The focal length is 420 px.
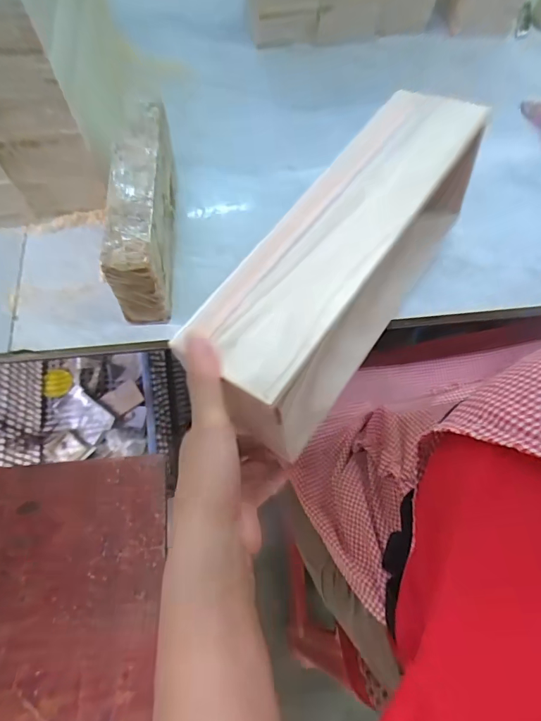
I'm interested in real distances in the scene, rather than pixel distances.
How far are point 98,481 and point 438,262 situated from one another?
53.1 cm

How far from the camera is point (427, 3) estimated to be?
623 millimetres

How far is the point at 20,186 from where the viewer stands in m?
0.446

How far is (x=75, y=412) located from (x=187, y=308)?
0.750 m

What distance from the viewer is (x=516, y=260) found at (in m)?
0.483

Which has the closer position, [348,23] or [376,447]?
[376,447]

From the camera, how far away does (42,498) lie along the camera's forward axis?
58.2 cm

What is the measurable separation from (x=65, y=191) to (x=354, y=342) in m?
0.353

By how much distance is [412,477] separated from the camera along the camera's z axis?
366mm

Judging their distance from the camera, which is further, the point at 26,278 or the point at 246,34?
the point at 246,34

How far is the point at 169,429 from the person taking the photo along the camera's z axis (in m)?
1.044

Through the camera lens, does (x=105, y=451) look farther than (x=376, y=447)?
Yes

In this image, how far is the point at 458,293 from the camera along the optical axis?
0.459m

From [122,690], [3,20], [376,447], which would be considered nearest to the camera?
[3,20]

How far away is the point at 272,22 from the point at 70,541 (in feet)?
2.540

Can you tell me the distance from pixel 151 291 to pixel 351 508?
0.275 metres

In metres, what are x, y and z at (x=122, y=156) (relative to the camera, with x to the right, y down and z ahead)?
(-0.137, -0.188, 0.388)

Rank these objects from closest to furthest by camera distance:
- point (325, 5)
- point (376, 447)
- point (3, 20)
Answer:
point (3, 20)
point (376, 447)
point (325, 5)

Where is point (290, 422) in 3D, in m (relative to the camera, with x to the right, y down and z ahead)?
(0.018, 0.054, 0.372)

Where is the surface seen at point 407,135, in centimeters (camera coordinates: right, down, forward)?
(11.9, -19.6, 36.6)

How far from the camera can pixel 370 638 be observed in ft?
1.169

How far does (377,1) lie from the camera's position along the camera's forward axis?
2.001 ft

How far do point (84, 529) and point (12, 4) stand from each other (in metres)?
0.562
